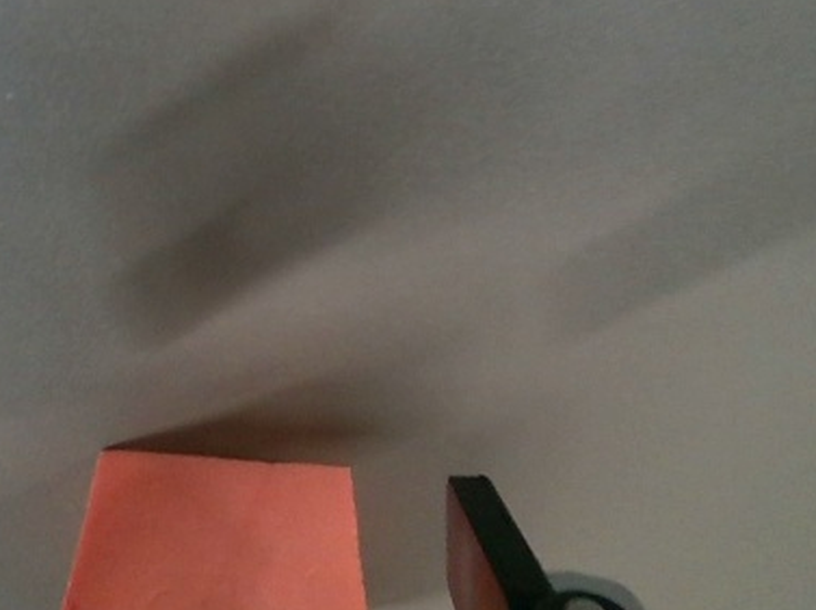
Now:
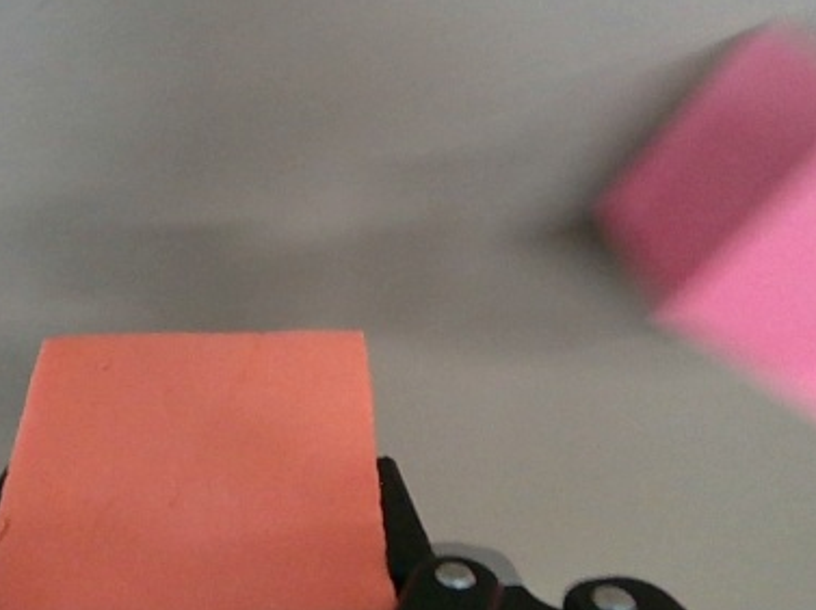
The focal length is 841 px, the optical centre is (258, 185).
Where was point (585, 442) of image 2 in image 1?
out of view
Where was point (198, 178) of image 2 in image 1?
[385, 80]
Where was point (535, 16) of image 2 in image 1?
out of view
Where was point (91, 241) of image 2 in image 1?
[249, 225]
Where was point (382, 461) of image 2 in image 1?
on the gripper
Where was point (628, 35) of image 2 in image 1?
out of view
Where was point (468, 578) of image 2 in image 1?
on the gripper
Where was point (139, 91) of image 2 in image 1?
out of view
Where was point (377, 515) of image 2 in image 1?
on the gripper
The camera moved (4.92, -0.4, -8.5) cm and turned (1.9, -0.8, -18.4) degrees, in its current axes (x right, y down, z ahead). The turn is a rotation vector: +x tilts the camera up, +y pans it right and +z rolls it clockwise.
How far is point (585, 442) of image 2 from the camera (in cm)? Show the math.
Same point in image 1: out of view, so can't triangulate
Estimated depth ≈ 26.6 cm
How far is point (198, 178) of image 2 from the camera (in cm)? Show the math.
Same point in image 1: (385, 80)
Lens distortion: small
Without the rotation = (385, 80) rotated by (-1.9, 0.8, 18.4) degrees = (419, 155)
Disparity in x = 419 − 198 = 221 px
Pixels from centre = 419 − 258 = 161 px
Depth = (focal length × move right − pixels from centre × move ahead) / disparity = (841 × 4.92 − 161 × (-8.5)) / 221 = (4137.72 − (-1368.5)) / 221 = 5506.22 / 221 = 24.9 cm
